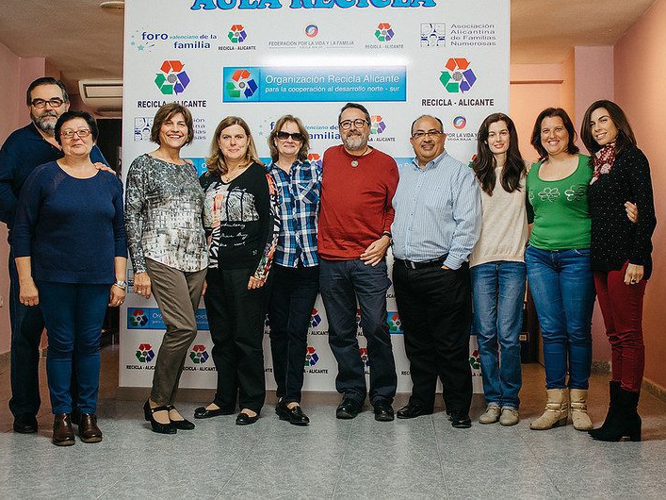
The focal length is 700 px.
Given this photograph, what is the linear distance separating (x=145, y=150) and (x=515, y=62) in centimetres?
384

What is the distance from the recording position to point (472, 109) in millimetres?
3981

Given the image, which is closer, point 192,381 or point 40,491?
point 40,491

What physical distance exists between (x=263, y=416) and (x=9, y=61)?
169 inches

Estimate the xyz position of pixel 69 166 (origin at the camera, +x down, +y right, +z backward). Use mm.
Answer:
(-370, -1169, -3111)

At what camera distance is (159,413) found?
334cm

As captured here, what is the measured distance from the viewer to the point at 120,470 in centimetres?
270

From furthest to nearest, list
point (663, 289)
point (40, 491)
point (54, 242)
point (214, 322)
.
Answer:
point (663, 289) → point (214, 322) → point (54, 242) → point (40, 491)

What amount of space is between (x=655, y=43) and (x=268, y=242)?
10.6 feet

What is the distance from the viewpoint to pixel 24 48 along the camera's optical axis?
20.0 feet

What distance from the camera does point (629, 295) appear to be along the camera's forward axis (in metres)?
3.15

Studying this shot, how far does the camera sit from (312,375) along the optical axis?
410 centimetres

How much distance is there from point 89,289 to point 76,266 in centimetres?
12

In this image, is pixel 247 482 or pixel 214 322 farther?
pixel 214 322

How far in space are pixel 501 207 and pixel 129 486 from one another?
2.19 m

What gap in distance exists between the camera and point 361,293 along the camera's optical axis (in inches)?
143

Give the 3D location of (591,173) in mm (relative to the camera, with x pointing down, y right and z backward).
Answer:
(-370, 1245, -3373)

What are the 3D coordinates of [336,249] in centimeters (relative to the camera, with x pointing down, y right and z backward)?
(0, 2, -360)

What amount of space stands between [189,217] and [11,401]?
4.01ft

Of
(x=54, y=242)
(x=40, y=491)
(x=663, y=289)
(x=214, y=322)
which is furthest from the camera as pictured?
(x=663, y=289)

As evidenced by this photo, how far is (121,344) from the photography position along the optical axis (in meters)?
4.15

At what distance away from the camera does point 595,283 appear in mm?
3334

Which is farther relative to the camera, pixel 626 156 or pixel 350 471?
pixel 626 156
